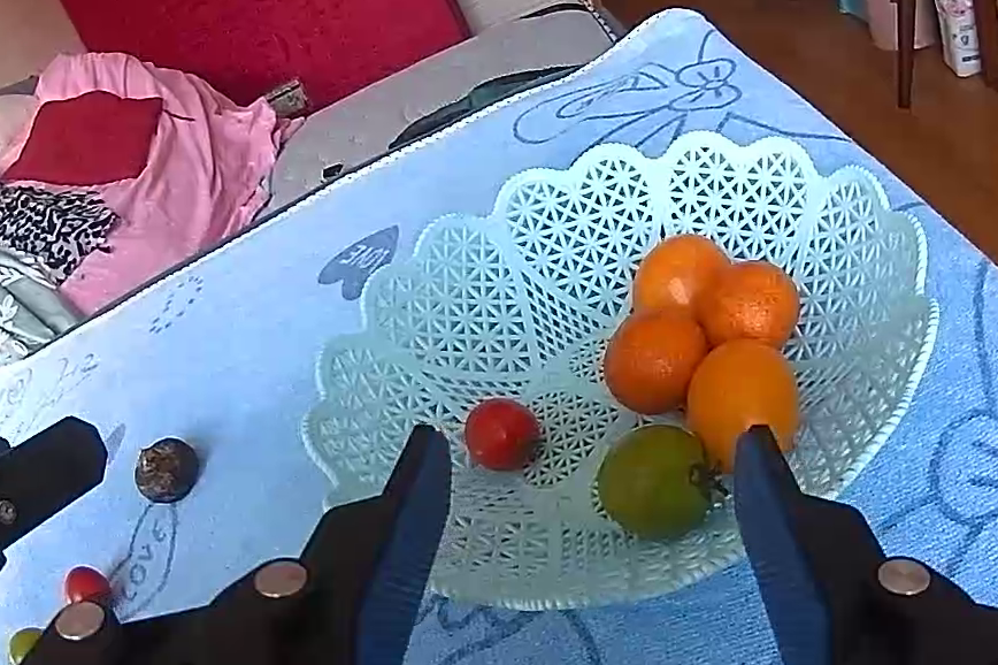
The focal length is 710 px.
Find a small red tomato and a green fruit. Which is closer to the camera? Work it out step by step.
Small red tomato: at (85, 586), depth ≈ 26.4 cm
Green fruit: at (654, 482), depth ≈ 19.9 cm
Compare the depths: 19.9 < 26.4
Closer to the camera: green fruit
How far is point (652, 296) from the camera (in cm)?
27.3
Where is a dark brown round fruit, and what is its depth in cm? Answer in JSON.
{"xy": [166, 468], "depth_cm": 32.0}
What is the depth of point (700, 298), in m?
0.256
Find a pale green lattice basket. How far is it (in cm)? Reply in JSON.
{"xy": [480, 307], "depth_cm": 30.7}
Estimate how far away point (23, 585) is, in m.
0.300
